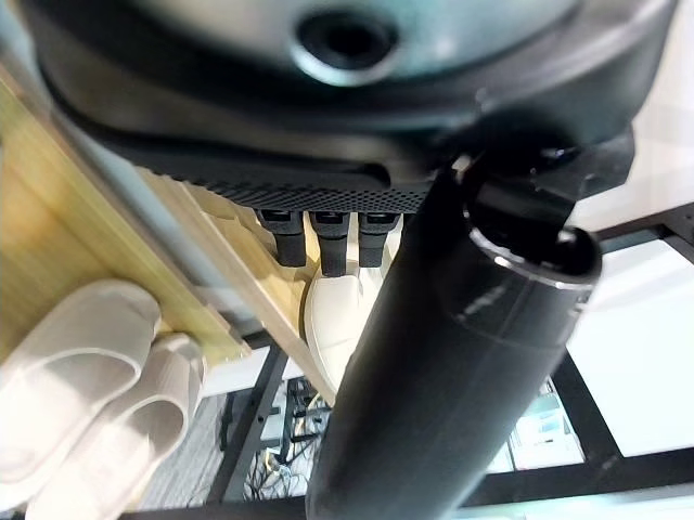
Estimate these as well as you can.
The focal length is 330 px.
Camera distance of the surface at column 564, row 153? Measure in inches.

2.1 inches

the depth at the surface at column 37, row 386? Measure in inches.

11.7 inches

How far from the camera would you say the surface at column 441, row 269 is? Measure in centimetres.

5.3 centimetres

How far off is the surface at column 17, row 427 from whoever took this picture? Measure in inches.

11.0 inches

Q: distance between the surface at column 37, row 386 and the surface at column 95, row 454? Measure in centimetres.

8.8 centimetres

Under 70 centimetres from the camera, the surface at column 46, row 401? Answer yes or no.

Yes

